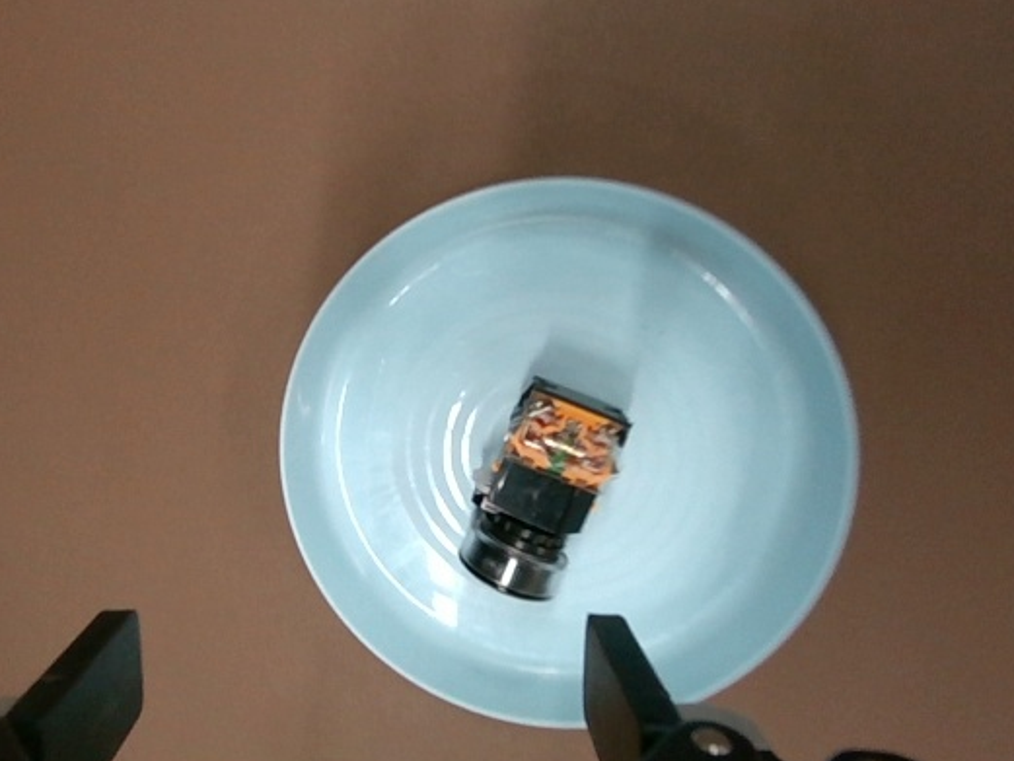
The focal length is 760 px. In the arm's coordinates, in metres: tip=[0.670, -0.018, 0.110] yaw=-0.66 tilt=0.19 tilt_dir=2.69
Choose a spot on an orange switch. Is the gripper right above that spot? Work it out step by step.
Orange switch: pixel (557, 489)
Spot straight below the gripper: (440, 505)
Offset right in the image ≈ 0.042 m
Offset up in the image ≈ 0.015 m
Image right, in the arm's axes = (cos(yaw), sin(yaw)) = (cos(-0.66), sin(-0.66)) = (0.790, -0.613)
Image up, in the arm's axes = (-sin(yaw), cos(yaw)) = (0.613, 0.790)
Move = offset right × image right + offset up × image up = 0.042 × (0.790, -0.613) + 0.015 × (0.613, 0.790) = (0.042, -0.014) m
Target = tip + move = (0.670, -0.018) + (0.042, -0.014) = (0.712, -0.032) m
Length of the move = √(0.042² + (-0.014)²) = 0.044 m
Lined up (within 0.02 m)? 0.044 ≥ 0.02, so no
